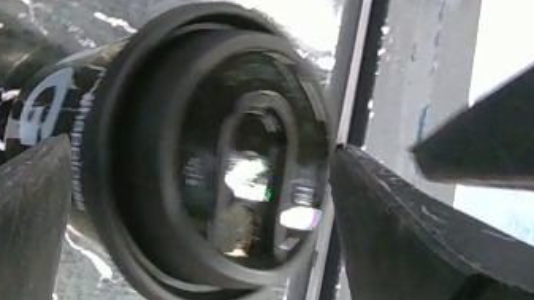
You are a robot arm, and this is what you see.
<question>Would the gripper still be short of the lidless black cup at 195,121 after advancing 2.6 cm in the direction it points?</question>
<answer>No</answer>
